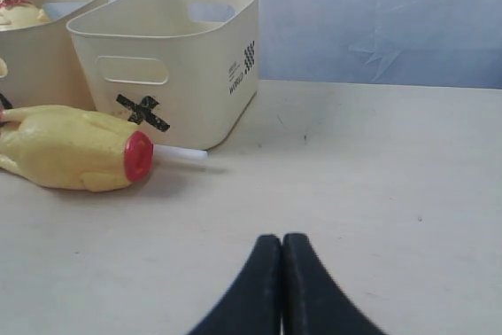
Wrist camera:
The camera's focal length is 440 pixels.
Say whether the chicken at x=56, y=145 is less than 0.6 m from the pincer tips.
a. Yes
b. No
a. Yes
